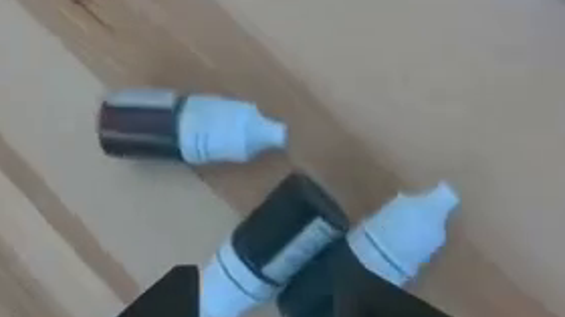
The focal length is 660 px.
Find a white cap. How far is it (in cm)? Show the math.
Position in the image: (398, 237)
Endpoints: (390, 203), (430, 257)
Apparent span = sqrt((430 - 390)^2 + (257 - 203)^2) = 67 px
Real span: about 1.5 cm
Depth = focal length * real span / apparent span = 660 * 1.5 / 67 = 14.8 cm
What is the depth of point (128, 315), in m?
0.085
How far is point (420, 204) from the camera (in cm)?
14.8
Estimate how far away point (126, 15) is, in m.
0.187
